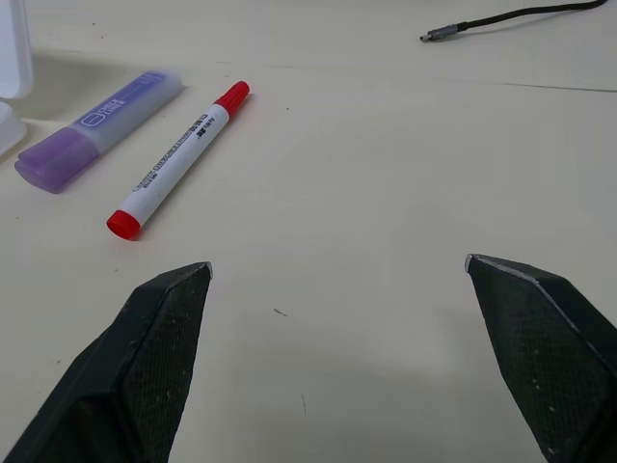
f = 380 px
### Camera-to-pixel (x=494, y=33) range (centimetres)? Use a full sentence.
Looking through the camera, pixel (x=494, y=33) is about 29.6cm away.

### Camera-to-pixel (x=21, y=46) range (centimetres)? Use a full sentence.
Looking through the camera, pixel (x=21, y=46) is about 21.6cm away.

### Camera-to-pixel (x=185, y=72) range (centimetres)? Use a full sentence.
Looking through the camera, pixel (x=185, y=72) is about 27.9cm away.

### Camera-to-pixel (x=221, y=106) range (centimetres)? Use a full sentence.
Looking through the camera, pixel (x=221, y=106) is about 22.8cm away.

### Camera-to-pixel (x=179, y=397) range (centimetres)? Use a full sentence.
Looking through the camera, pixel (x=179, y=397) is about 7.9cm away.

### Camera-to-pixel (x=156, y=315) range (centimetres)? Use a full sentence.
Looking through the camera, pixel (x=156, y=315) is about 6.9cm away.

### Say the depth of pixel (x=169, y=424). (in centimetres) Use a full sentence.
Relative to the camera, pixel (x=169, y=424) sits at a depth of 7.2cm.

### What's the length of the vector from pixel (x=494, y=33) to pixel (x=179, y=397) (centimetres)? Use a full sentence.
A string stretched from pixel (x=494, y=33) to pixel (x=179, y=397) would measure 33.7cm.

